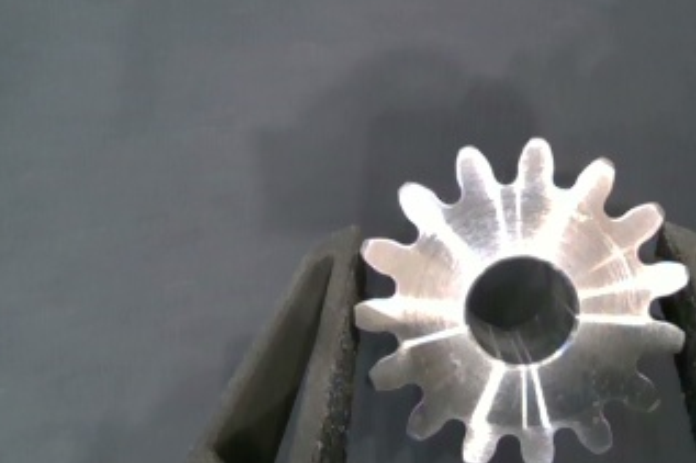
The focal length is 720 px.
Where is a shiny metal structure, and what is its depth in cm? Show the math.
Pixel: (567, 347)
Endpoints: (508, 434), (539, 140)
Size in the image = √((539 - 508)² + (434 - 140)²) = 296 px
True size ≈ 4.2 cm
Depth = focal length · true size / size in the image = 720 · 4.2 / 296 = 10.2 cm
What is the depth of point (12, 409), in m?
0.166
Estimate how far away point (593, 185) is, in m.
0.101
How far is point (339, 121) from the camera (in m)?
0.155
